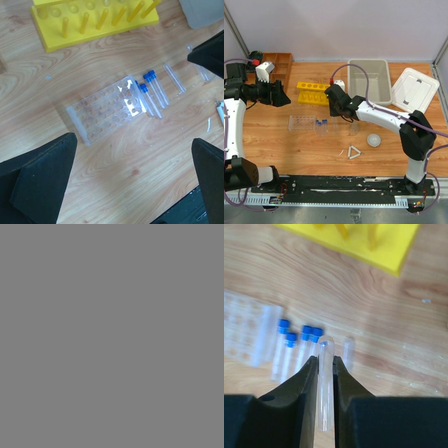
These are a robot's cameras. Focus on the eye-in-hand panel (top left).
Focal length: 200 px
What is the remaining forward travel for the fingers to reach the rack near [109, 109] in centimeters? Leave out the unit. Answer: 17.6
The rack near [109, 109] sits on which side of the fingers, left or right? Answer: left
